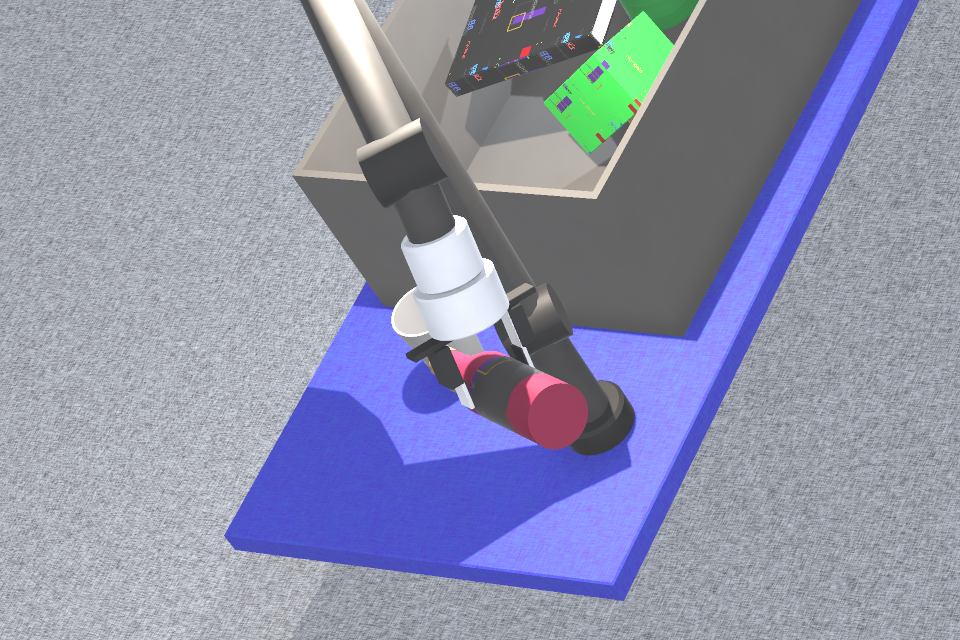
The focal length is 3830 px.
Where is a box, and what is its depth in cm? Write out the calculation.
Position in the image: (611, 83)
Edge pixels: (592, 55), (638, 108)
Span in pixels = sqrt((638 - 592)^2 + (108 - 55)^2) = 70 px
True span ≈ 7.3 cm
Depth = focal length * true span / span in pixels = 3830 * 7.3 / 70 = 399.4 cm
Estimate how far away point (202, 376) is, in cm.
576.5
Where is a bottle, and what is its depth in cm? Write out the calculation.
Position in the image: (523, 398)
Edge pixels: (500, 424), (527, 365)
Span in pixels = sqrt((527 - 500)^2 + (424 - 365)^2) = 65 px
True span ≈ 5.8 cm
Depth = focal length * true span / span in pixels = 3830 * 5.8 / 65 = 341.8 cm
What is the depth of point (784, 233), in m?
4.010
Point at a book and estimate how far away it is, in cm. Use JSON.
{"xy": [525, 38], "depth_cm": 411.8}
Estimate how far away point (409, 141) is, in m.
3.365
